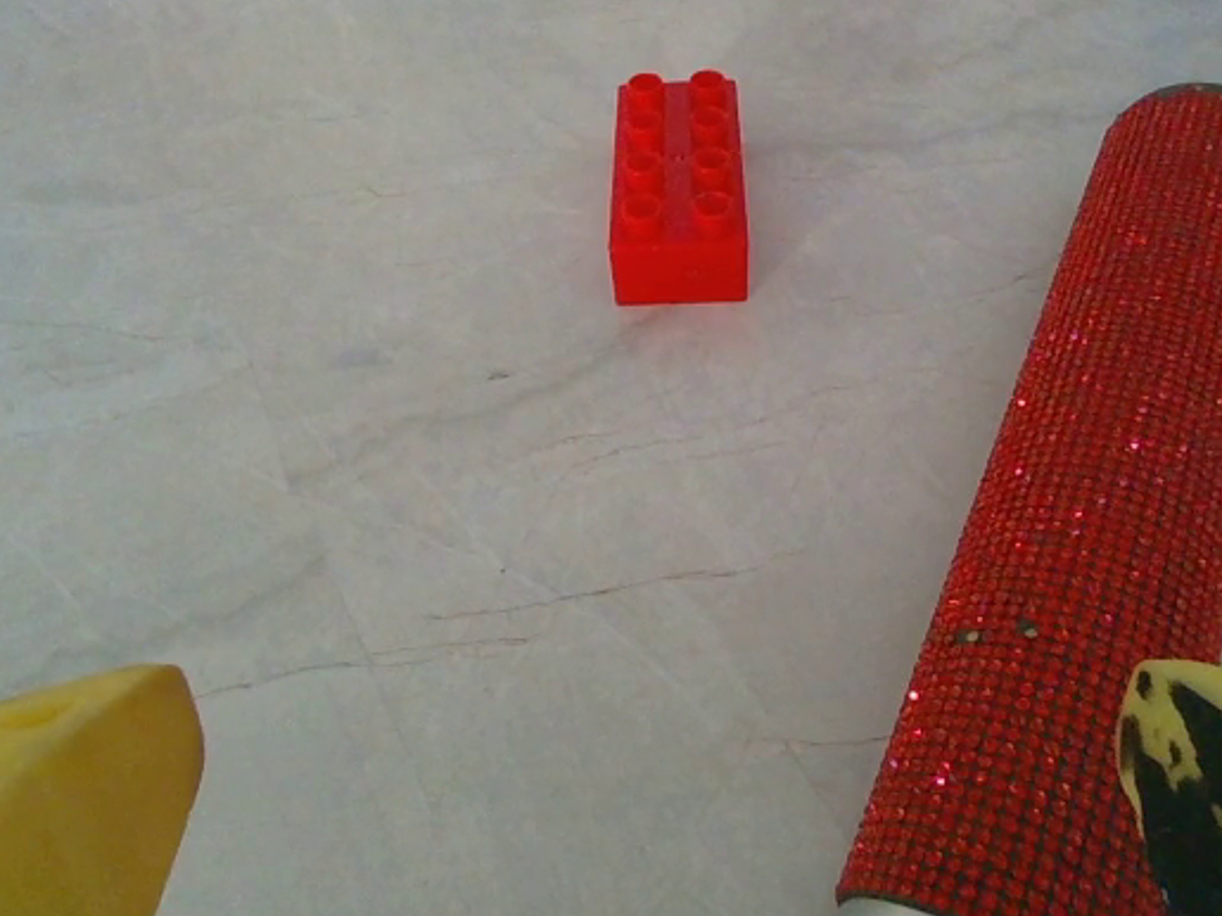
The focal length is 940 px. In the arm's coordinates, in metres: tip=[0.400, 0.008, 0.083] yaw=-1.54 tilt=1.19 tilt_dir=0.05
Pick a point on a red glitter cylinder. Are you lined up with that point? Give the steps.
Red glitter cylinder: pixel (1106, 501)
Going straight down, the gripper lands at: (681, 885)
Offset right in the image: about 0.068 m
Offset up in the image: about 0.044 m
Image right, in the arm's axes = (cos(yaw), sin(yaw)) = (cos(-1.54), sin(-1.54)) = (0.031, -1.000)
Image up, in the arm's axes = (-sin(yaw), cos(yaw)) = (1.000, 0.031)
Move = offset right * image right + offset up * image up = 0.068 * (0.031, -1.000) + 0.044 * (1.000, 0.031) = (0.046, -0.067) m
Goal = tip + move = (0.400, 0.008) + (0.046, -0.067) = (0.446, -0.059) m
Distance to move = sqrt(0.046^2 + (-0.067)^2) = 0.081 m
Lined up (within 0.02 m)? 0.081 >= 0.02, so no
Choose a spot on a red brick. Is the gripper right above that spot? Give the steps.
Red brick: pixel (679, 191)
Going straight down, the gripper lands at: (681, 885)
Offset right in the image: about 0.004 m
Offset up in the image: about 0.141 m
Image right, in the arm's axes = (cos(yaw), sin(yaw)) = (cos(-1.54), sin(-1.54)) = (0.031, -1.000)
Image up, in the arm's axes = (-sin(yaw), cos(yaw)) = (1.000, 0.031)
Move = offset right * image right + offset up * image up = 0.004 * (0.031, -1.000) + 0.141 * (1.000, 0.031) = (0.141, 0.000) m
Goal = tip + move = (0.400, 0.008) + (0.141, 0.000) = (0.541, 0.008) m
Distance to move = sqrt(0.141^2 + 0.000^2) = 0.141 m
Lined up (within 0.02 m)? 0.141 >= 0.02, so no
